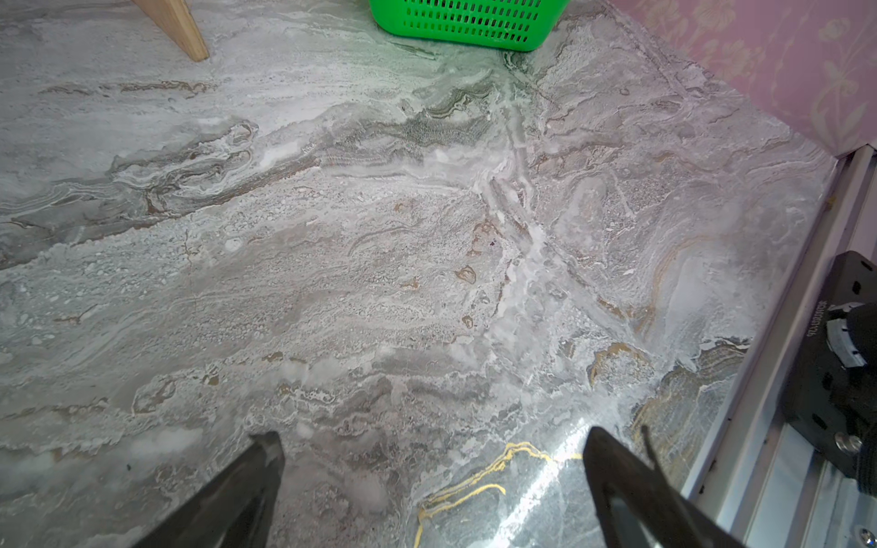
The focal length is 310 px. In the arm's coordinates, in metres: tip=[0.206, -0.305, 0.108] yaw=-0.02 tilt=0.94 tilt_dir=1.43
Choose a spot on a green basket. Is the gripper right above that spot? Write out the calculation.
Green basket: pixel (498, 23)
Going straight down, the gripper lands at: (407, 438)
Offset right in the image ≈ 0.078 m
Offset up in the image ≈ 0.366 m
Image right, in the arm's axes = (cos(yaw), sin(yaw)) = (cos(-0.02), sin(-0.02)) = (1.000, -0.020)
Image up, in the arm's axes = (-sin(yaw), cos(yaw)) = (0.020, 1.000)
Move = offset right × image right + offset up × image up = 0.078 × (1.000, -0.020) + 0.366 × (0.020, 1.000) = (0.085, 0.364) m
New position = tip + move = (0.206, -0.305) + (0.085, 0.364) = (0.291, 0.059) m
Distance to move = √(0.085² + 0.364²) = 0.374 m
Lined up (within 0.02 m)? 0.374 ≥ 0.02, so no
